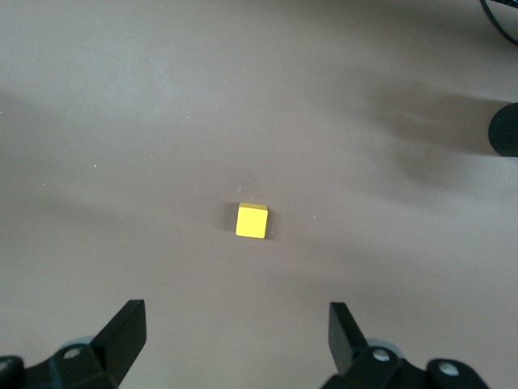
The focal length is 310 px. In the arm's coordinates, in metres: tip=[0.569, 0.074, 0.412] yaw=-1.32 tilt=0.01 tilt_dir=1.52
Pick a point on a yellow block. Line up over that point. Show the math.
Yellow block: at (252, 215)
Spot straight below the gripper: (255, 203)
Error right in the image ≈ -0.005 m
Error up in the image ≈ -0.015 m
Image right, in the arm's axes = (cos(yaw), sin(yaw)) = (cos(-1.32), sin(-1.32)) = (0.248, -0.969)
Image up, in the arm's axes = (-sin(yaw), cos(yaw)) = (0.969, 0.248)
Move = error right · image right + error up · image up = -0.005 · (0.248, -0.969) + (-0.015) · (0.969, 0.248) = (-0.016, 0.001) m
New position = tip + move = (0.569, 0.074) + (-0.016, 0.001) = (0.553, 0.075) m
Length of the move = √((-0.016)² + 0.001²) = 0.016 m
Lined up before moving (within 0.02 m)? 0.016 < 0.02, so yes
